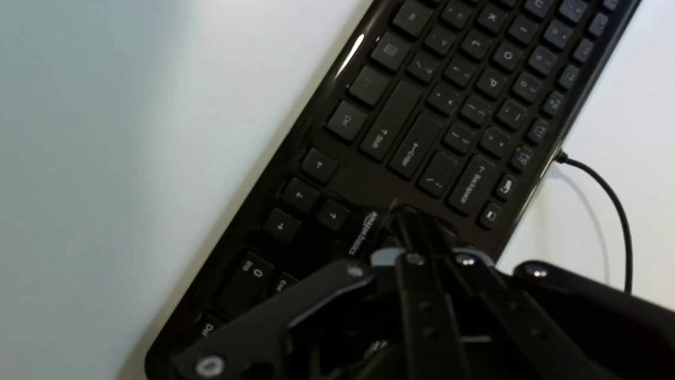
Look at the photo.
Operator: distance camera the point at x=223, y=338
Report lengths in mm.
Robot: I'd say 92 millimetres.
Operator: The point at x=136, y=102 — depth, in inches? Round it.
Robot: The point at x=136, y=102 sits about 9 inches away.
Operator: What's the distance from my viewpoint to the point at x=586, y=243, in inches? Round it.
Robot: Somewhere near 11 inches.
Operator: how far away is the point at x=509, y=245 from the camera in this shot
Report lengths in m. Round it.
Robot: I'd estimate 0.27 metres.
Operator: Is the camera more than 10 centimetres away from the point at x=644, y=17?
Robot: yes
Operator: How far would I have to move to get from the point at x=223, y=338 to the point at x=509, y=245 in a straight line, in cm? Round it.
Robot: Looks like 22 centimetres.
